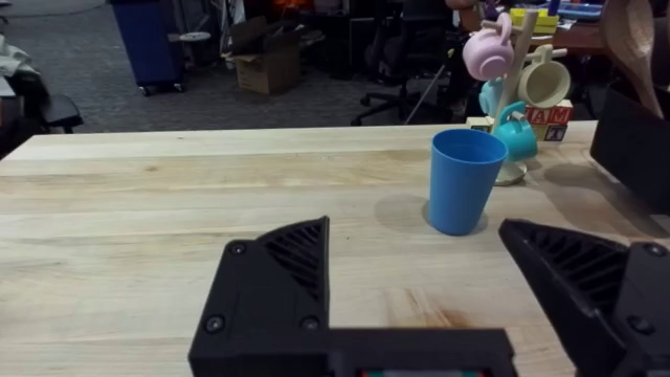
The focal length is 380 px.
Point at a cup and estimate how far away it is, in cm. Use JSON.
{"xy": [463, 181], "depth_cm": 38.2}
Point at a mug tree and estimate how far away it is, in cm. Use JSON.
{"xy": [513, 95], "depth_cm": 48.1}
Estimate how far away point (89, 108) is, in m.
2.526
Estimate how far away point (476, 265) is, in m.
0.378
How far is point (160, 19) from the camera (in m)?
2.511
